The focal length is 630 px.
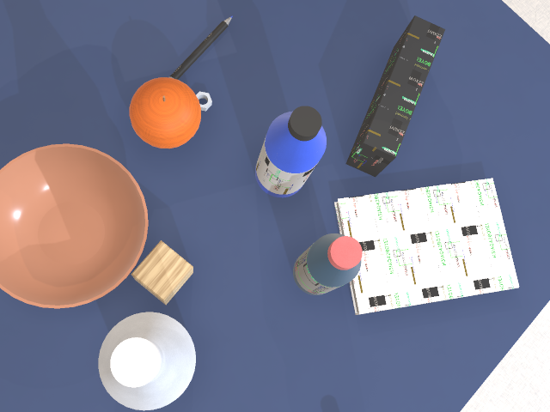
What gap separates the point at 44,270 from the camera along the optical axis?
2.220 feet

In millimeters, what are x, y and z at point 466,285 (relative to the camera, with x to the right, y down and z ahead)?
(220, 92, 724)

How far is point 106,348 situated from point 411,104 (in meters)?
0.417

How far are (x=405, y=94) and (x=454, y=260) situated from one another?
0.654 feet

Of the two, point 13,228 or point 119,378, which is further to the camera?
point 13,228

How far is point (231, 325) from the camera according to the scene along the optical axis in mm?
697

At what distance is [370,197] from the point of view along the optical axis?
0.733 meters

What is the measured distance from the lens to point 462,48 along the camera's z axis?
815 millimetres

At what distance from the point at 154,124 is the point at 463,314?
414 millimetres

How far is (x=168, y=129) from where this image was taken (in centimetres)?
67.3

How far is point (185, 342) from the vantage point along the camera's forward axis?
49.4cm

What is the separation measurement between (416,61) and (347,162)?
13.9 cm

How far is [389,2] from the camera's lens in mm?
816

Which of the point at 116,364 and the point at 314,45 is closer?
the point at 116,364

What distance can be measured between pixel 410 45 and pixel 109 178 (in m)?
0.368

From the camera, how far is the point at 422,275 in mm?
720

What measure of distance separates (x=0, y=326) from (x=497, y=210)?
574 millimetres

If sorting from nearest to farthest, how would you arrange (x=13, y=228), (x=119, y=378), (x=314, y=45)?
1. (x=119, y=378)
2. (x=13, y=228)
3. (x=314, y=45)

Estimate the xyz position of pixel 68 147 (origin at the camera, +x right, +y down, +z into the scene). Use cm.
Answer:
(-21.8, -6.2, 66.5)

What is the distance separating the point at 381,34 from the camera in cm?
80.4

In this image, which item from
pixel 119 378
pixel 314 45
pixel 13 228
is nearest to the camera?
pixel 119 378

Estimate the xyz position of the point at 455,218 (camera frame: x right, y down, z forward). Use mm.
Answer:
(213, 15, 741)

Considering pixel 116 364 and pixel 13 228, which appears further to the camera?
pixel 13 228
